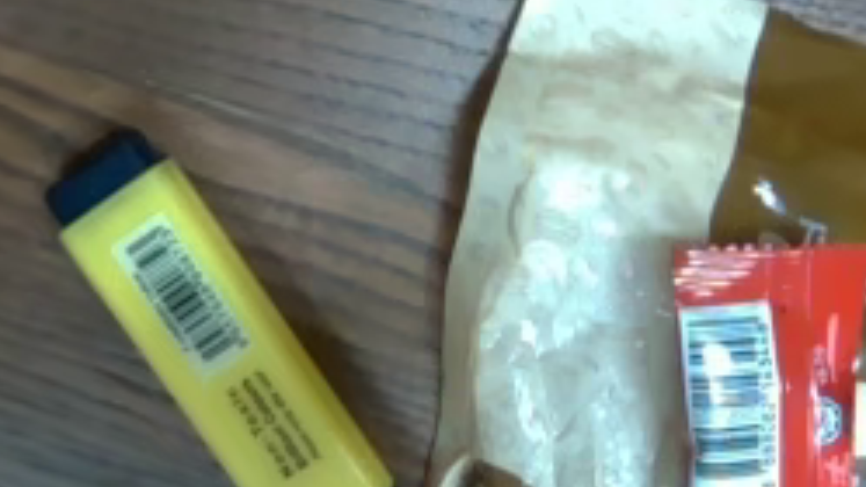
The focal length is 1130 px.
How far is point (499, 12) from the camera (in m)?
0.213
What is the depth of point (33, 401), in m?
0.226
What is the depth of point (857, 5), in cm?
21.4
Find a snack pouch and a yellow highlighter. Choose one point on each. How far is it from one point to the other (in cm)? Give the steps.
Snack pouch: at (697, 123), depth ≈ 20.3 cm
Yellow highlighter: at (147, 245), depth ≈ 20.4 cm
Offset in the image plane ≈ 10.1 cm
Depth offset = 20.4 - 20.3 = 0.1 cm
Straight-line distance = √(offset in the image plane² + depth offset²) = √(10.1² + 0.1²) = 10.1 cm
